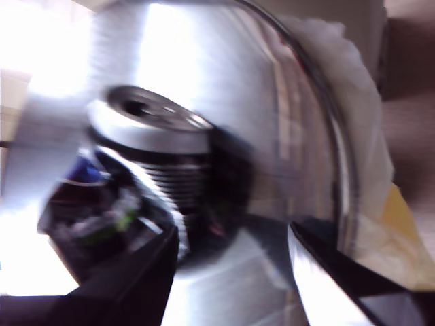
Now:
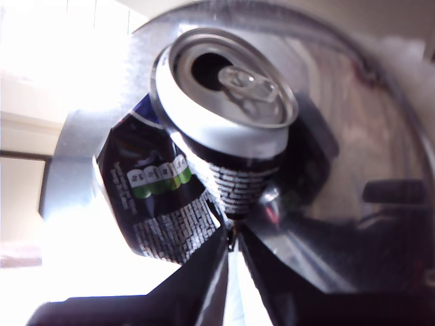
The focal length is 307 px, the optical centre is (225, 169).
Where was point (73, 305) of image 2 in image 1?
on the gripper
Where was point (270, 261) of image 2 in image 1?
on the gripper
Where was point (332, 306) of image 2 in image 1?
on the gripper
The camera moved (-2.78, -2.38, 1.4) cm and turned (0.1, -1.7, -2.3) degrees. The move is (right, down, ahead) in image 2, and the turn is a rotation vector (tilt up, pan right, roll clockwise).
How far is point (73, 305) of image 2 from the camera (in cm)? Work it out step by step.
Match in image 1: it moves with the camera, so can't triangulate
Estimated depth ≈ 5.7 cm
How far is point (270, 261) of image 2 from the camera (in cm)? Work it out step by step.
Match in image 1: it moves with the camera, so can't triangulate
Estimated depth ≈ 9.5 cm
